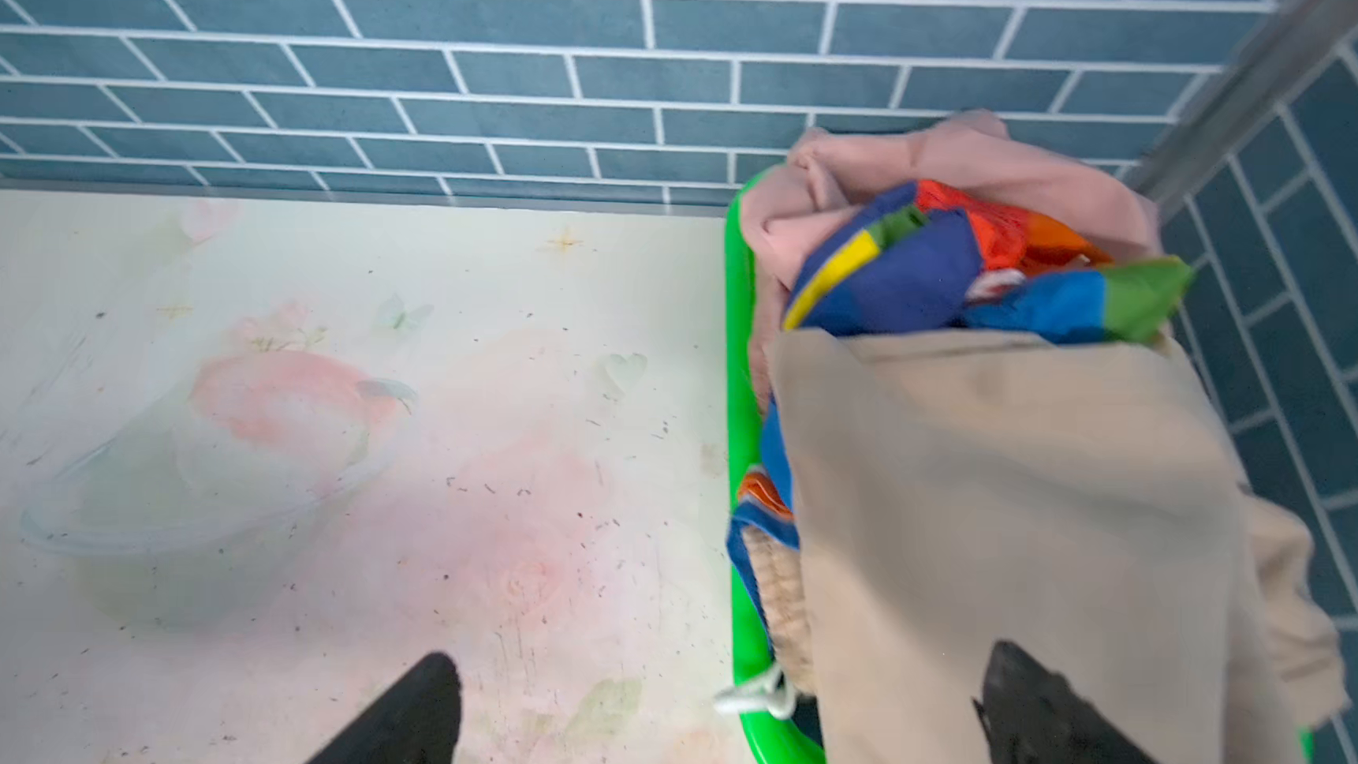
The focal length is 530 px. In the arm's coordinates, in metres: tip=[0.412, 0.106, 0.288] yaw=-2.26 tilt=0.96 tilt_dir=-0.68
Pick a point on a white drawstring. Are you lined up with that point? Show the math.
White drawstring: pixel (753, 695)
Spot straight below the gripper: (713, 672)
Error right in the picture ≈ 0.018 m
Error up in the picture ≈ -0.008 m
Picture right, in the arm's axes = (cos(yaw), sin(yaw)) = (cos(-2.26), sin(-2.26)) = (-0.636, -0.772)
Picture up, in the arm's axes = (-sin(yaw), cos(yaw)) = (0.772, -0.636)
Move = error right × picture right + error up × picture up = 0.018 × (-0.636, -0.772) + (-0.008) × (0.772, -0.636) = (-0.018, -0.009) m
New position = tip + move = (0.412, 0.106) + (-0.018, -0.009) = (0.394, 0.097) m
Length of the move = √((-0.018)² + (-0.009)²) = 0.02012 m
Lined up (within 0.02 m)? 0.02012 ≥ 0.02, so no
